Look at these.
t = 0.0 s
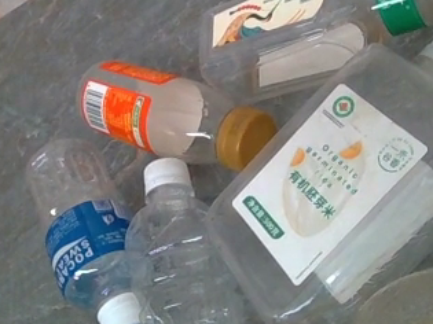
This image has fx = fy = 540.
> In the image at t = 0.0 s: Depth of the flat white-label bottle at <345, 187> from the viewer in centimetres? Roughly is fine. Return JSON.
{"answer_cm": 26}
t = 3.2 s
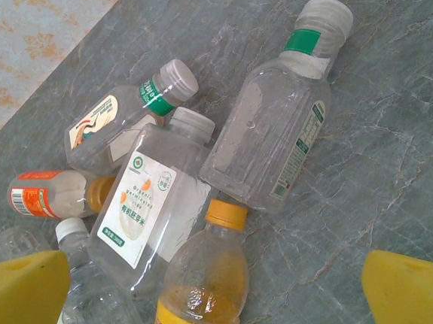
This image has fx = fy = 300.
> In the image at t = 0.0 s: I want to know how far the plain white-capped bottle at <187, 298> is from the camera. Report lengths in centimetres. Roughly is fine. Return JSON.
{"answer_cm": 29}
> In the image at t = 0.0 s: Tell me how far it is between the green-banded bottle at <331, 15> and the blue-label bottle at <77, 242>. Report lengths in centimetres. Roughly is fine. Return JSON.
{"answer_cm": 21}
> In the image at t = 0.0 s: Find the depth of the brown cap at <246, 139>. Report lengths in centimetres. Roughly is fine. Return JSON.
{"answer_cm": 32}
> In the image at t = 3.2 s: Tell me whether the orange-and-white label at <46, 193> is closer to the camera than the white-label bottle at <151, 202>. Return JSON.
{"answer": false}
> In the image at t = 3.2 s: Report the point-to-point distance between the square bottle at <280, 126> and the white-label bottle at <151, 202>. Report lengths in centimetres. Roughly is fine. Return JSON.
{"answer_cm": 12}
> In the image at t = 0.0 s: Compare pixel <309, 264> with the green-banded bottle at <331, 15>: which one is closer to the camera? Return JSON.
{"answer": "pixel <309, 264>"}
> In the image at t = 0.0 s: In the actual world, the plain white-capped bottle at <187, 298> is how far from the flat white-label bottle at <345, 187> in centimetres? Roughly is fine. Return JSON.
{"answer_cm": 10}
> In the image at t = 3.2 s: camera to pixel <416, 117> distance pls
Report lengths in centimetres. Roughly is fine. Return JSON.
{"answer_cm": 20}
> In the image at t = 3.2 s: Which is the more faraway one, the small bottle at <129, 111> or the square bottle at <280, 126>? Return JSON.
{"answer": "small bottle"}
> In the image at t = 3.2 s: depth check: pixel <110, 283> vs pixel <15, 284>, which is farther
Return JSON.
{"answer": "pixel <110, 283>"}
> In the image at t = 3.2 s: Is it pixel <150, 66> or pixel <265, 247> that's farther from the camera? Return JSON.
{"answer": "pixel <150, 66>"}
